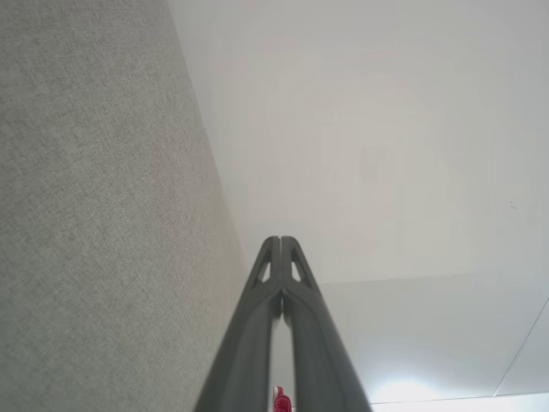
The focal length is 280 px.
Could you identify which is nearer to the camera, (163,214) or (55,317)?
(55,317)

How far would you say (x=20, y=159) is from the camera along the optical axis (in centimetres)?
13.6

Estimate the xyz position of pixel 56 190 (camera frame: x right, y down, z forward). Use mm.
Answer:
(-118, -8, 152)

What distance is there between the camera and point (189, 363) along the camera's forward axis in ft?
0.844

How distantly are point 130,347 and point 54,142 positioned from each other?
0.138 metres

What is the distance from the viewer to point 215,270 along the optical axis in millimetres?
341

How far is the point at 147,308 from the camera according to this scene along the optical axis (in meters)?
0.212

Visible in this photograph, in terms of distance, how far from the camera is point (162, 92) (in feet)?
0.893

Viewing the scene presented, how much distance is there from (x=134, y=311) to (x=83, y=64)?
0.167m

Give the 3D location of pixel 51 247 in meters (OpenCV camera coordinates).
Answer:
(-0.116, 0.022, 0.148)

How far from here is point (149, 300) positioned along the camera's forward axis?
21.5 centimetres

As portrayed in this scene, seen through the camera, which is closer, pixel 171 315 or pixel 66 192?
pixel 66 192

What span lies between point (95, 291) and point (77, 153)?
0.273 feet

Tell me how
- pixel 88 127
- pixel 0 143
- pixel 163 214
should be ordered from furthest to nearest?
1. pixel 163 214
2. pixel 88 127
3. pixel 0 143

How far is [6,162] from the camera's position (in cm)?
13.0

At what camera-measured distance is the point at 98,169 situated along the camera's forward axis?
18.1 centimetres

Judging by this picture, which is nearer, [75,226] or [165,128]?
[75,226]

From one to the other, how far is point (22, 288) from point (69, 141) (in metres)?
0.082

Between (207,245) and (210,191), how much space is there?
0.225ft

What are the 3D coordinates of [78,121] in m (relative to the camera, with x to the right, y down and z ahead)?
(-0.119, -0.051, 0.170)

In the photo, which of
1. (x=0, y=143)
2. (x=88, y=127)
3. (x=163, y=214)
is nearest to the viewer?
(x=0, y=143)

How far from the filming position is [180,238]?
0.267 metres

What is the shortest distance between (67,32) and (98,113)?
5.0 centimetres
